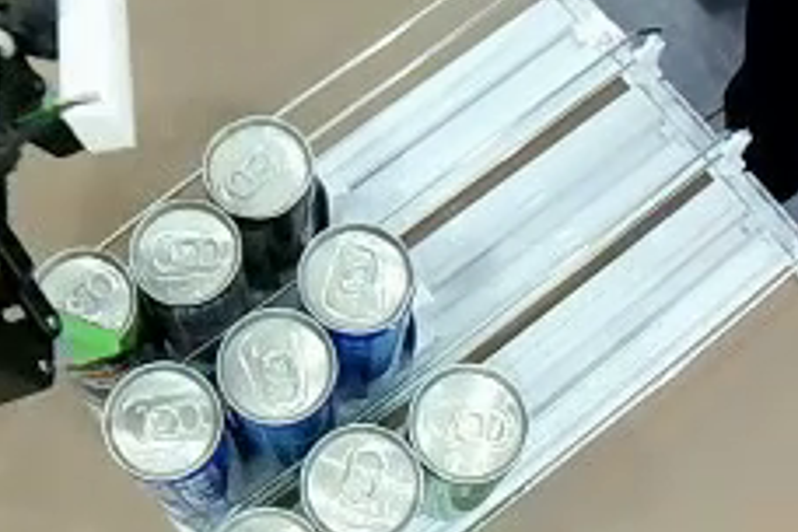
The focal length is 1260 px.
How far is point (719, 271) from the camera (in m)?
0.678
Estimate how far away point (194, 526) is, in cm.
64.8
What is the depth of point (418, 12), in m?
0.744
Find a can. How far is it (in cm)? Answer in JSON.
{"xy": [278, 358], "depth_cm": 53.5}
